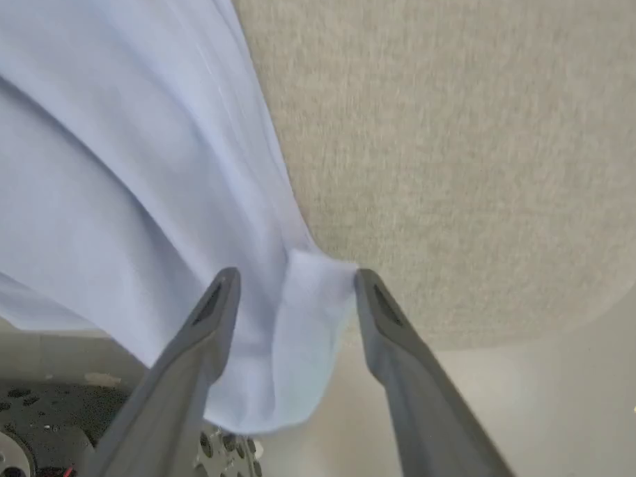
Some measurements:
The real-world distance between the spot at pixel x=556, y=87 and the spot at pixel x=516, y=89 is approximately 2 cm.
Along the camera's viewing axis, the spot at pixel x=469, y=72 is 15 cm out.
distance from the spot at pixel x=190, y=21 to the spot at pixel x=304, y=109 is roughly 5 cm
Of the two, the spot at pixel x=510, y=225 and the spot at pixel x=190, y=21, the farther is the spot at pixel x=510, y=225.
